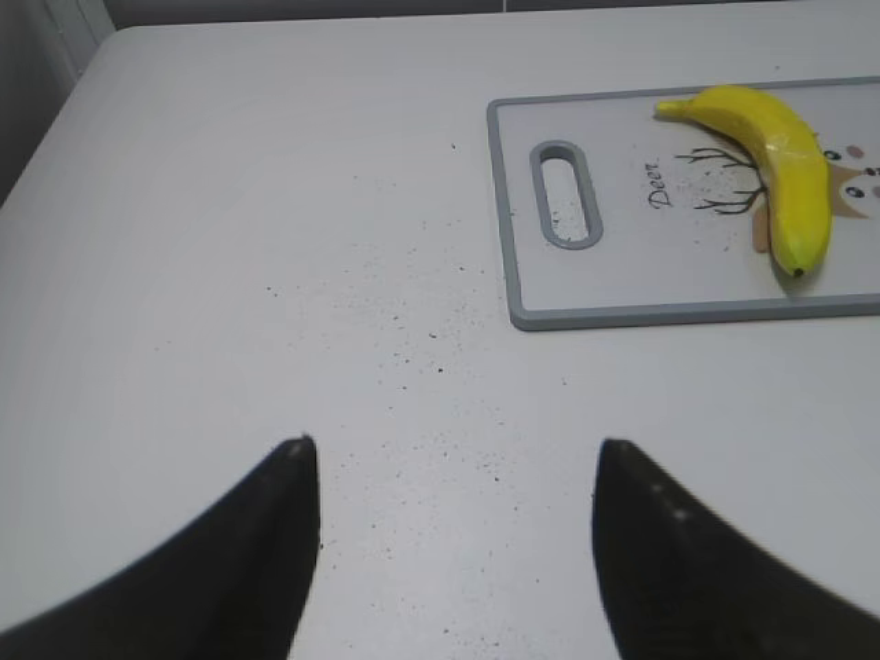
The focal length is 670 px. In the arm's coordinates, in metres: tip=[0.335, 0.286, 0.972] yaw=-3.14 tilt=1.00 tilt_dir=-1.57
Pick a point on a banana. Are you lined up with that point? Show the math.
Banana: at (750, 116)
Where the gripper would land if it went straight down: below the picture
Error right in the picture ≈ 0.206 m
Error up in the picture ≈ 0.344 m
Picture right, in the arm's axes = (cos(yaw), sin(yaw)) = (cos(-3.14), sin(-3.14)) = (-1.000, -0.002)
Picture up, in the arm's axes = (-sin(yaw), cos(yaw)) = (0.002, -1.000)
Move = error right × picture right + error up × picture up = 0.206 × (-1.000, -0.002) + 0.344 × (0.002, -1.000) = (-0.205, -0.344) m
Target = tip + move = (0.335, 0.286) + (-0.205, -0.344) = (0.130, -0.058) m
Length of the move = √((-0.205)² + (-0.344)²) = 0.400 m
Lined up (within 0.02 m)? 0.400 ≥ 0.02, so no
